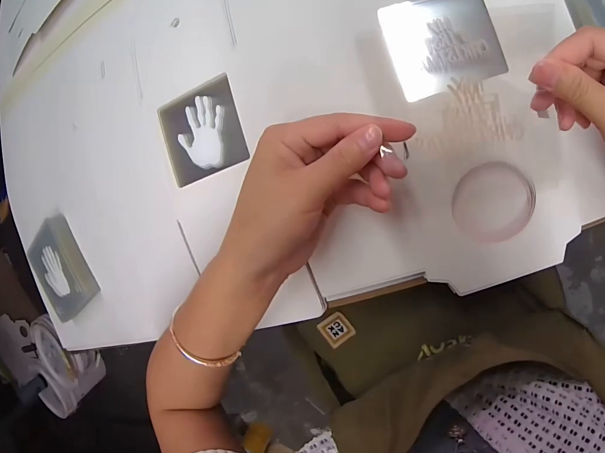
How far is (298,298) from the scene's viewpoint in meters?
0.334

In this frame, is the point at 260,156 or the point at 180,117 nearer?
the point at 260,156

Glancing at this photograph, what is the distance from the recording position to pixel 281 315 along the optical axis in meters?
0.342

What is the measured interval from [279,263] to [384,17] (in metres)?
0.202

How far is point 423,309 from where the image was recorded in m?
0.385

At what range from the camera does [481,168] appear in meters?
0.262

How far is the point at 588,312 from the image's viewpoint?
963 millimetres

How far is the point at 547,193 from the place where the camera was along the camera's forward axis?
24.9 cm

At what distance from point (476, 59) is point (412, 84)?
0.056m

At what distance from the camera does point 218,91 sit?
30.3cm

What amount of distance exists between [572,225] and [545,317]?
0.104m

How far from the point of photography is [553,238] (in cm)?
25.5

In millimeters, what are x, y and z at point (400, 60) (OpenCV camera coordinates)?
(71, -128, 254)

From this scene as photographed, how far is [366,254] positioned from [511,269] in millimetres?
126

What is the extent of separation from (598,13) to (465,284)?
0.868ft

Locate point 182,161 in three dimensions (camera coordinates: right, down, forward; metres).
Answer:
(-0.116, -0.057, 0.331)

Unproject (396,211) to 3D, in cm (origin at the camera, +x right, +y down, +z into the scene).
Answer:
(7.5, -1.2, 28.7)

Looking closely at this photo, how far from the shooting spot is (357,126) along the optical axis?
8.00 inches

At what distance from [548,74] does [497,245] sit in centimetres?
16.2
